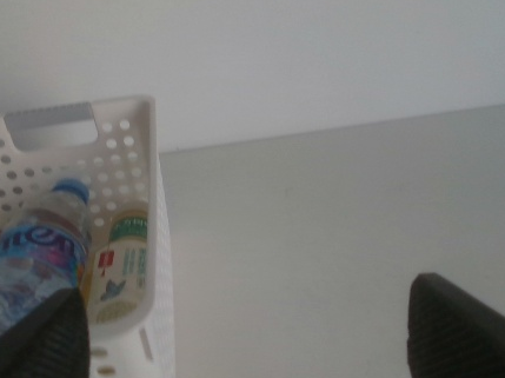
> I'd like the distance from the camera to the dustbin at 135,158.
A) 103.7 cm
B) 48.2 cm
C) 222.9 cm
B
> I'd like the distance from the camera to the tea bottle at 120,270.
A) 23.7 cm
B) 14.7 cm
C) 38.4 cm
C
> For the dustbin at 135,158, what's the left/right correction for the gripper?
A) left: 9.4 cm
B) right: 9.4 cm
A
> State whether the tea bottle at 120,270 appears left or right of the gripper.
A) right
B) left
B
